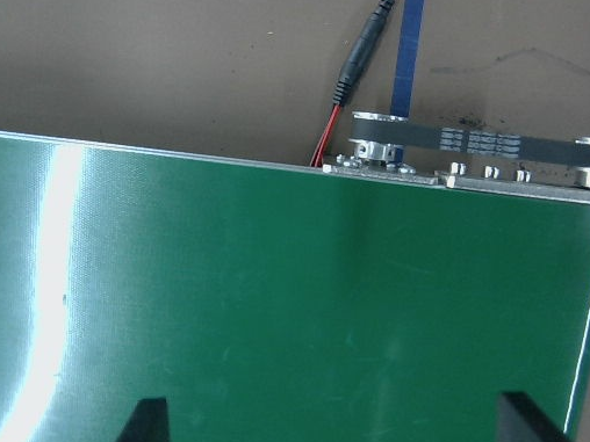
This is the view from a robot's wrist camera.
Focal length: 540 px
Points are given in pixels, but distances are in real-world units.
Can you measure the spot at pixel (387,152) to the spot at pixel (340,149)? 4.4cm.
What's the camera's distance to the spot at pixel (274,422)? 24.7cm.
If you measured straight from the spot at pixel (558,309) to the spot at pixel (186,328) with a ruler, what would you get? 16.4cm.
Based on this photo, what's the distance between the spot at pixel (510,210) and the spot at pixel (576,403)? 9.5cm.
